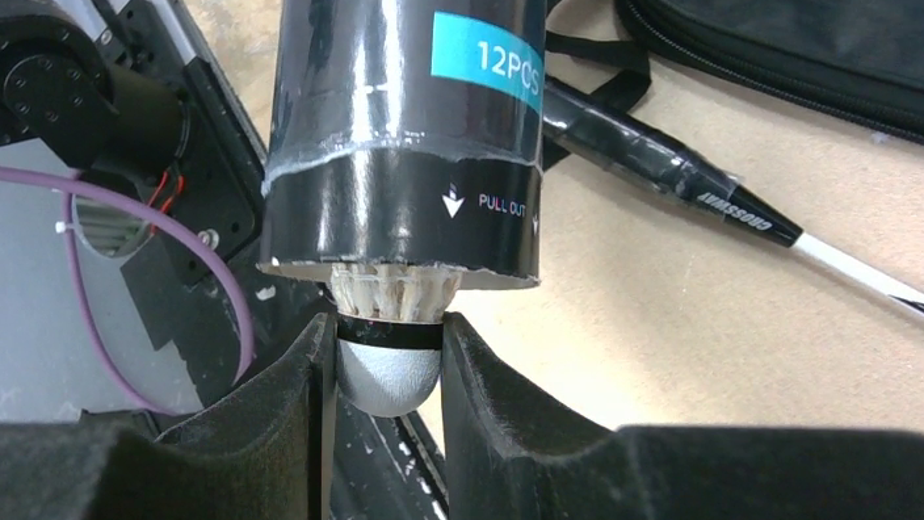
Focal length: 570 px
- For the black racket handle at pixel (670, 177) to have a larger x coordinate than the white shuttlecock at pixel (389, 381), which way must the x-axis increase across the image: right or left?
- right
- If the black racket handle at pixel (670, 177) and the white shuttlecock at pixel (389, 381) were both pushed rightward across the camera's view, which of the black racket handle at pixel (670, 177) or the white shuttlecock at pixel (389, 381) would be in the lead?
- the black racket handle
- Should the photographer's focus distance for the white shuttlecock at pixel (389, 381) be set nearer or farther compared with that for the black racket handle at pixel (670, 177)?
- nearer
